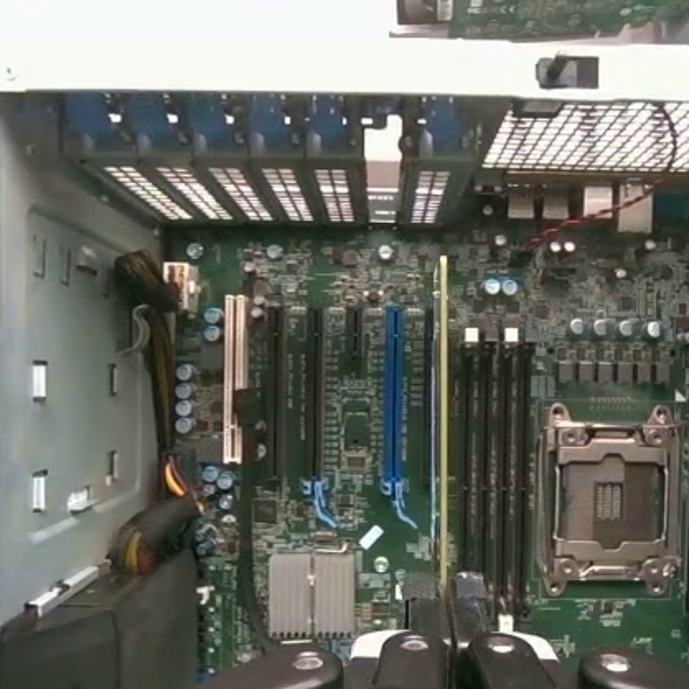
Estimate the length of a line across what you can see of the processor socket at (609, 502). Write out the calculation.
Physical size ≈ 8.3 cm
Edge pixels: (609, 424), (609, 581)
Apparent size = 581 - 424 = 157 px
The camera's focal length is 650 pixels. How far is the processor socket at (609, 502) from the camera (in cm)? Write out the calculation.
Depth = focal length · physical size / apparent size = 650 · 8.3 / 157 = 34.4 cm
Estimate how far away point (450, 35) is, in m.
0.335
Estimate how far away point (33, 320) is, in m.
0.218
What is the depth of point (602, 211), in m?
0.296
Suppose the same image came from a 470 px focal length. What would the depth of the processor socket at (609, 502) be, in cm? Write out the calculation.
Depth = focal length · physical size / apparent size = 470 · 8.3 / 157 = 24.8 cm
